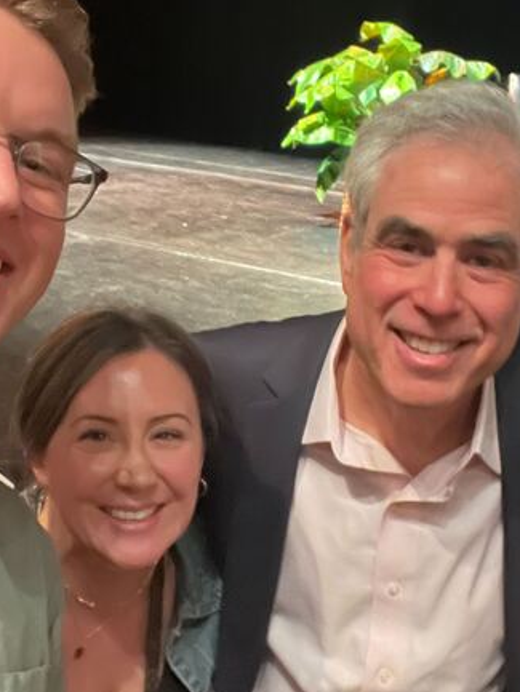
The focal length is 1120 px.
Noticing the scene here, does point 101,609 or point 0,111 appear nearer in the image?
point 0,111

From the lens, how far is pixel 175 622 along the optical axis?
4.66 ft

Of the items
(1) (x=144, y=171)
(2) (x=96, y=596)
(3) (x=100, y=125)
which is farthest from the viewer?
(3) (x=100, y=125)

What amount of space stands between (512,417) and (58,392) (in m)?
0.58

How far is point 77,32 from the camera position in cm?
95

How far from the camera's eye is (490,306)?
4.54 ft

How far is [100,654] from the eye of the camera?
1.35m

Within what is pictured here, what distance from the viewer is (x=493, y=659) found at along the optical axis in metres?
1.47

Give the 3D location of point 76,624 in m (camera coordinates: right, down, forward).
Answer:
(-0.22, 0.33, 1.35)

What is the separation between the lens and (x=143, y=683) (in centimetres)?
137

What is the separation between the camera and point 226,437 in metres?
1.46

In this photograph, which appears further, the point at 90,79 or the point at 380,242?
the point at 380,242

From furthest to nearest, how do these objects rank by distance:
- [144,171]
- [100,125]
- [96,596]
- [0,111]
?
[100,125], [144,171], [96,596], [0,111]

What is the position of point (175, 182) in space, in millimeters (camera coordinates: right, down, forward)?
(-611, -1177, 8081)

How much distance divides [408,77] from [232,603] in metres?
4.46

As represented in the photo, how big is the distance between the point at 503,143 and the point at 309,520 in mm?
535

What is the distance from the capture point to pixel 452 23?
31.0 ft

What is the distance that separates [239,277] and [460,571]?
3.89 metres

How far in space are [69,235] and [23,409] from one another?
15.1 ft

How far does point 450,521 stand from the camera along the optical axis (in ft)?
4.68

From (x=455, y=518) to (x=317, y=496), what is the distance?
0.58 feet

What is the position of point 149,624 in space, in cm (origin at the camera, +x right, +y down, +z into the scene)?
(-14, 34, 139)

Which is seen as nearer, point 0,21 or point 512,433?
point 0,21
